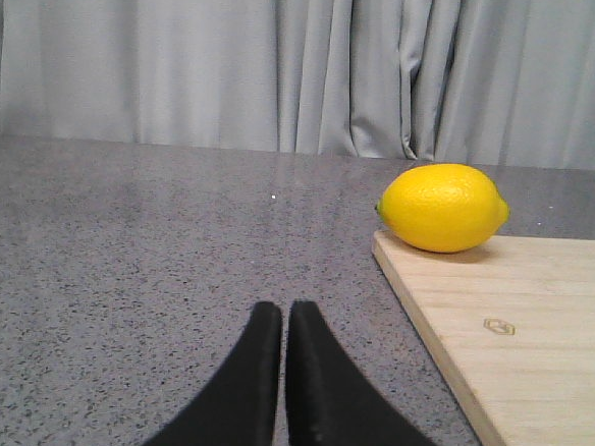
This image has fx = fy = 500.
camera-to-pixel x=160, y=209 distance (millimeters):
464
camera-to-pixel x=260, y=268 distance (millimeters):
375
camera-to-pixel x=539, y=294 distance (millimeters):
334
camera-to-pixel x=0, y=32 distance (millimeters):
605
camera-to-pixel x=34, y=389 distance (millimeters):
244
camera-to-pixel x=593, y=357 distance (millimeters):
273
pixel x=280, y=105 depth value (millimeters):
698
